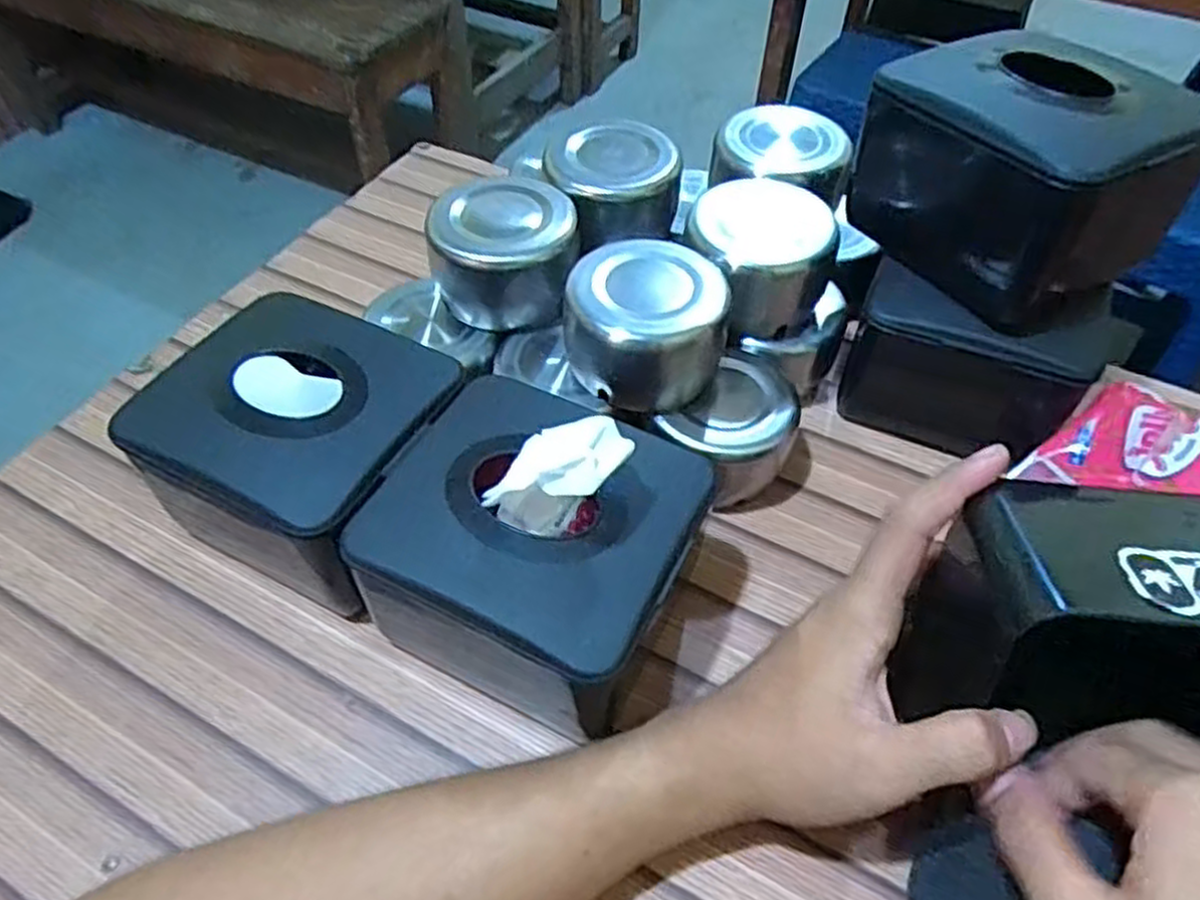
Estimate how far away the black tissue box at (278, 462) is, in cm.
39.1
